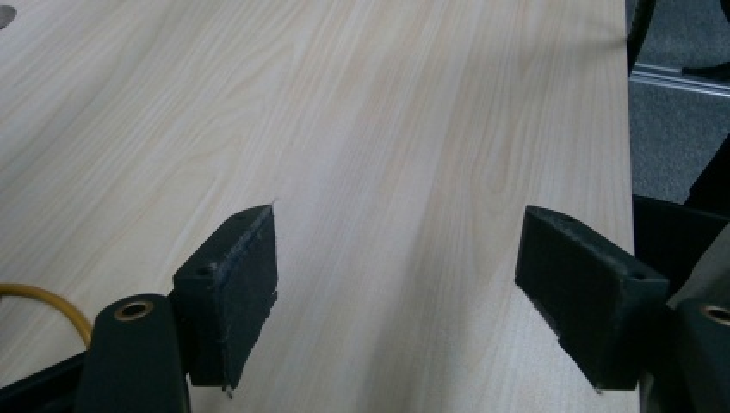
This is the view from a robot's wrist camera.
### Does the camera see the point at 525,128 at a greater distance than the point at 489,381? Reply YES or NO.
YES.

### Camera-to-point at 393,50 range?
27.5 centimeters.

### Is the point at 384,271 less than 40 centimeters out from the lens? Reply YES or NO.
YES.

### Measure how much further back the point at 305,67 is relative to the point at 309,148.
3.9 centimeters.

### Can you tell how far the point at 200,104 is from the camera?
25.5 centimeters.

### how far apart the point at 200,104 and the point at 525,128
21.5 centimeters.

